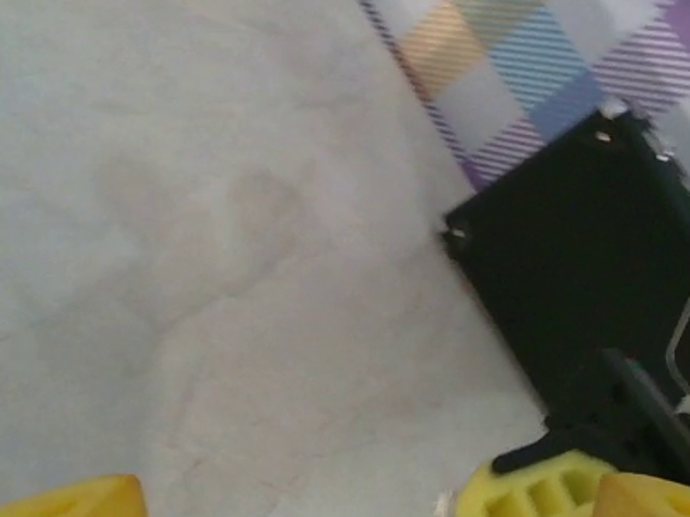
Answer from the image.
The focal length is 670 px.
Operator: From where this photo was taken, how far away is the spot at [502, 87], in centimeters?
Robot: around 79.0 cm
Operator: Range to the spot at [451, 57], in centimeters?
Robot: around 82.2 cm
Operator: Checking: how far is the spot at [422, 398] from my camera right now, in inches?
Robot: around 20.9 in
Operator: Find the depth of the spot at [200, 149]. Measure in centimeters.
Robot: around 50.3 cm
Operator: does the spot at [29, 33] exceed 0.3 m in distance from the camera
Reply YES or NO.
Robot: YES
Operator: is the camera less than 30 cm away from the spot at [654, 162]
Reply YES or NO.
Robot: NO
